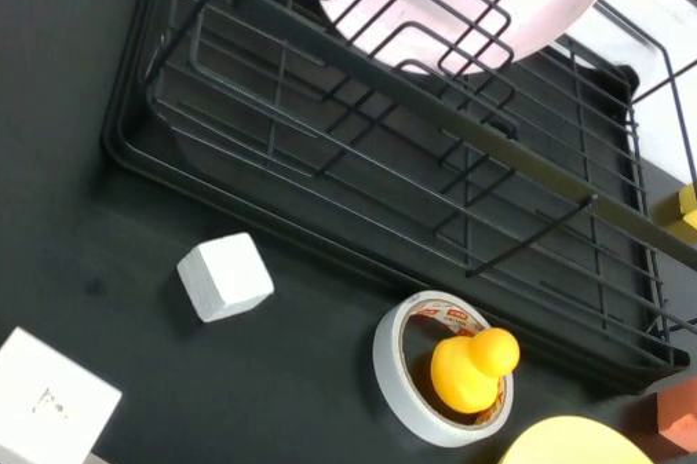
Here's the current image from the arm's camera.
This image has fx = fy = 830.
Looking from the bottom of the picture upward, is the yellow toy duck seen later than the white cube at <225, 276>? no
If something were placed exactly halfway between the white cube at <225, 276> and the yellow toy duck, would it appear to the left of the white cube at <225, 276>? no
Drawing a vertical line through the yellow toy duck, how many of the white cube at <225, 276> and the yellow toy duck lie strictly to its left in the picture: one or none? one
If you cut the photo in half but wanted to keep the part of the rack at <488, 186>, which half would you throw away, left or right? left
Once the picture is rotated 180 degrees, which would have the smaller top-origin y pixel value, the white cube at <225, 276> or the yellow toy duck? the yellow toy duck
